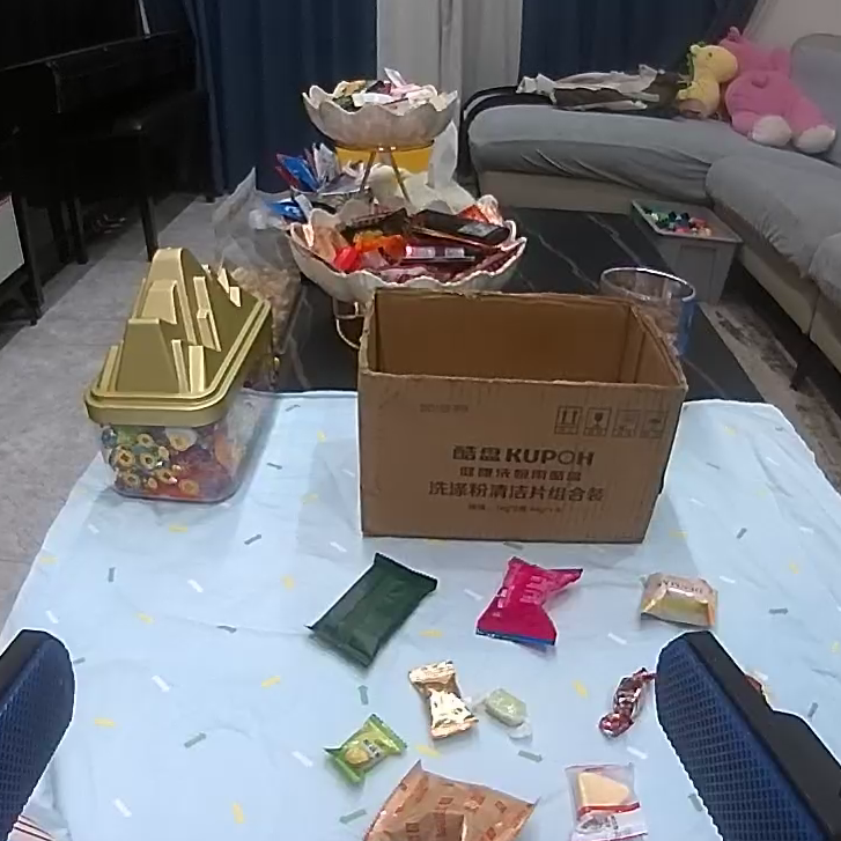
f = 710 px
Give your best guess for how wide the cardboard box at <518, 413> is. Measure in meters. Approximately 0.229 meters.
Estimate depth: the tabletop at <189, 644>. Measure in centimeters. Approximately 47.3 centimeters.
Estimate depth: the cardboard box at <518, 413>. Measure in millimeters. Approximately 480 millimeters.
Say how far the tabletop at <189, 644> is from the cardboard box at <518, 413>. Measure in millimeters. Approximately 279 millimeters.
